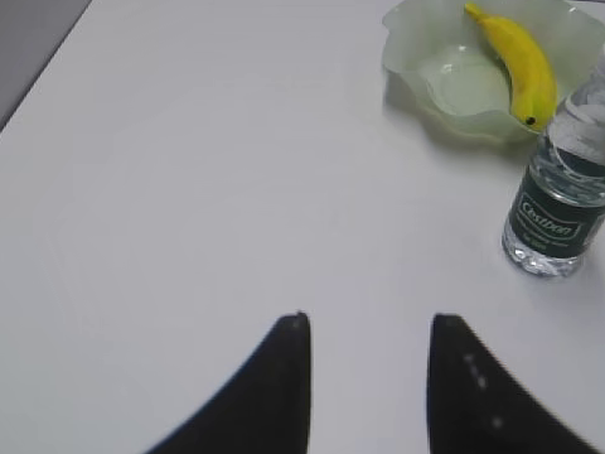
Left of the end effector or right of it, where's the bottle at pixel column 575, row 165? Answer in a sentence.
It's right for the bottle at pixel column 575, row 165.
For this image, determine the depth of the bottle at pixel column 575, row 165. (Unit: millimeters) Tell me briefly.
Estimated at 364 mm.
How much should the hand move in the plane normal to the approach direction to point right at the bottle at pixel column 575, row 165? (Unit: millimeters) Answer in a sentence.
Move 124 mm to the right and 41 mm down.
